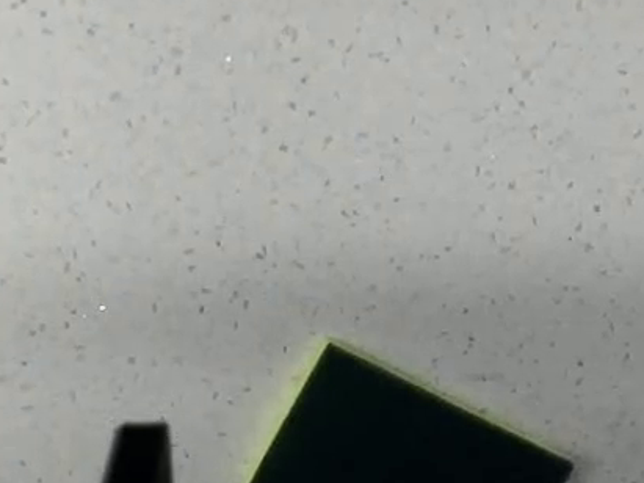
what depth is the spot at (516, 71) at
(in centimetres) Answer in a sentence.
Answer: Its depth is about 42.6 cm.
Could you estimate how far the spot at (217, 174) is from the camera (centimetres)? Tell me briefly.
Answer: Roughly 41.9 cm.
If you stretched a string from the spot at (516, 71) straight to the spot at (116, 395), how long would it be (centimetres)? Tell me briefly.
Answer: 19.1 cm
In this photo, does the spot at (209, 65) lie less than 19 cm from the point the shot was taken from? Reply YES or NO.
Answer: NO
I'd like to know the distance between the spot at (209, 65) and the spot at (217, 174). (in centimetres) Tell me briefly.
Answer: 3.9 cm
